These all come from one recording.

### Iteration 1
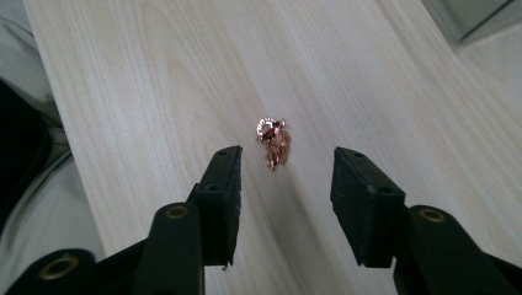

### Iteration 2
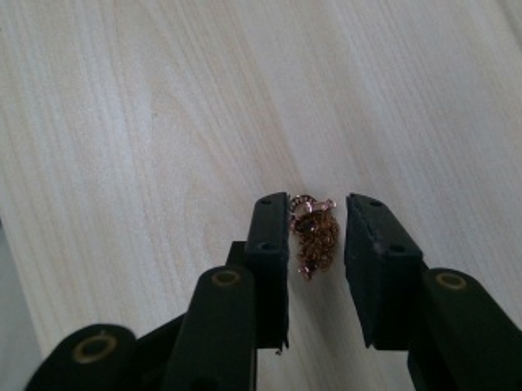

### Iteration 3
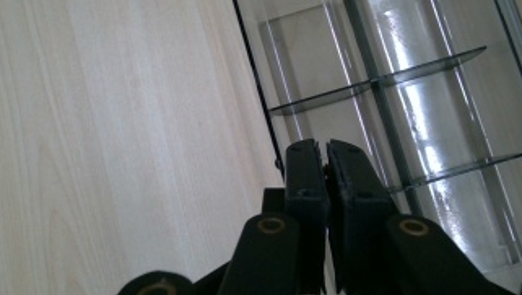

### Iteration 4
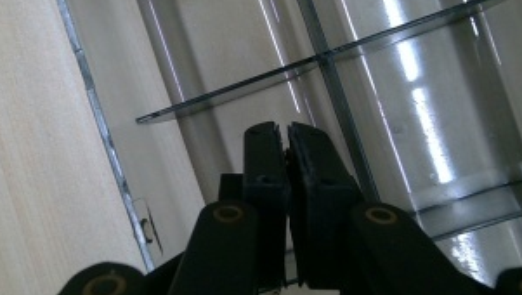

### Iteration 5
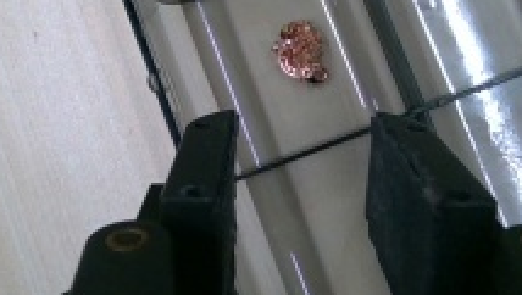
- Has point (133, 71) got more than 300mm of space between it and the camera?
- no
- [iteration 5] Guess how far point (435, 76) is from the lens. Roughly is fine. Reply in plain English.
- Judging by eye, point (435, 76) is 165mm from the camera.
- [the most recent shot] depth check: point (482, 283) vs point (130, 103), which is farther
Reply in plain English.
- Looking at point (482, 283) and point (130, 103), the one further back is point (130, 103).
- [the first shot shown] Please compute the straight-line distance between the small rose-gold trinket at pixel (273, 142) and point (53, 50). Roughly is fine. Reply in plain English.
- From the small rose-gold trinket at pixel (273, 142) to point (53, 50) it is 139mm.
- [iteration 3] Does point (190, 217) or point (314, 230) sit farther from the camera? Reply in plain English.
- Of point (190, 217) and point (314, 230), the more distant from the viewpoint is point (190, 217).
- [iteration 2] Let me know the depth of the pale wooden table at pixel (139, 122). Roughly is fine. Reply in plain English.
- The depth at the pale wooden table at pixel (139, 122) is 130mm.
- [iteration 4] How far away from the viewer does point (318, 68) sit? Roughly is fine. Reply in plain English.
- The distance from the camera to point (318, 68) is 131mm.
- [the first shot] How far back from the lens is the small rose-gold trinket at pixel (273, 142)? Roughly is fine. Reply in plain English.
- The small rose-gold trinket at pixel (273, 142) lies at roughly 144mm from the camera.
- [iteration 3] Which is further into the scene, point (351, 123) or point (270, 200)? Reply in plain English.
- Given point (351, 123) and point (270, 200), the farther one from the lens is point (351, 123).
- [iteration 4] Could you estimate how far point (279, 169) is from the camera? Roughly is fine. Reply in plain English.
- The distance from the camera to point (279, 169) is 82mm.
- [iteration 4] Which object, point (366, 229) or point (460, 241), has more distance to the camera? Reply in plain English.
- Of the pair point (366, 229) and point (460, 241), the one farther out is point (460, 241).
